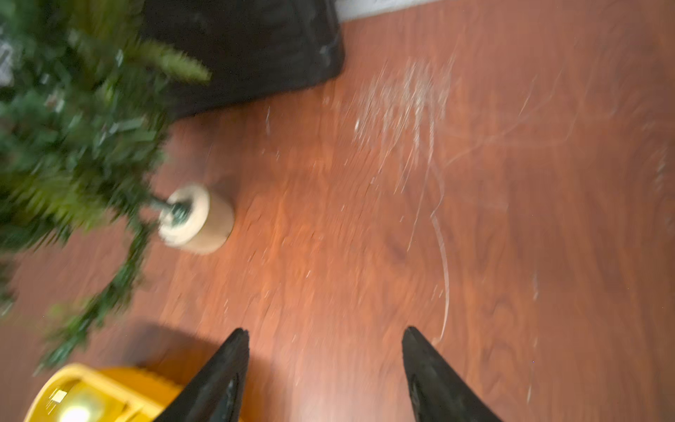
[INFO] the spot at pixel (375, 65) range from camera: 0.33 m
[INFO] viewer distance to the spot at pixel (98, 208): 0.14 m
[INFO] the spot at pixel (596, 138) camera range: 0.22 m
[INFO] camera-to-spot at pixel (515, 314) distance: 0.20 m
